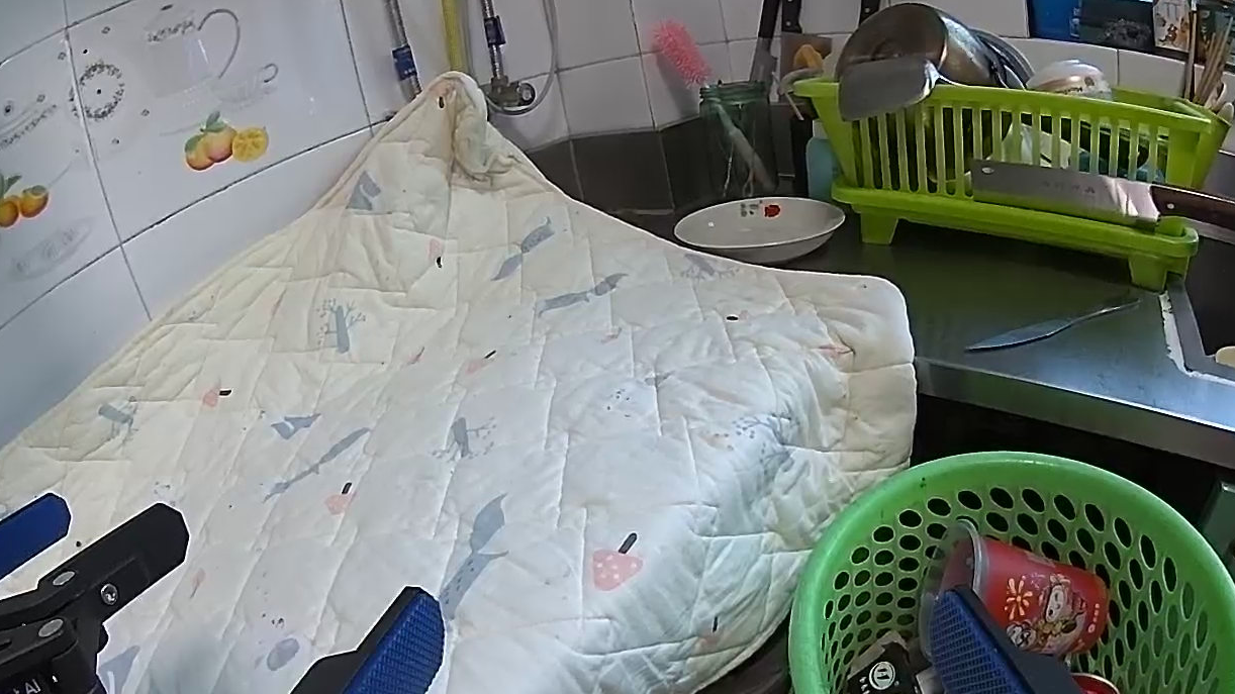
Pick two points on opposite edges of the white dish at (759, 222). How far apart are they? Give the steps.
Actual size ≈ 17.6 cm
Opposite edges: (674, 230), (836, 230)
Apparent size = 836 − 674 = 162 px
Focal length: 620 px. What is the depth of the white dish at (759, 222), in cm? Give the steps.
Depth = focal length × actual size ÷ apparent size = 620 × 17.6 ÷ 162 = 67.4 cm
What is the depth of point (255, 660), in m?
0.267
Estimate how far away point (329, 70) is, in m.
0.549
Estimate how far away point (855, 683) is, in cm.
36.3
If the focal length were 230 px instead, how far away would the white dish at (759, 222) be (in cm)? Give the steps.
Depth = focal length × actual size ÷ apparent size = 230 × 17.6 ÷ 162 = 25.0 cm
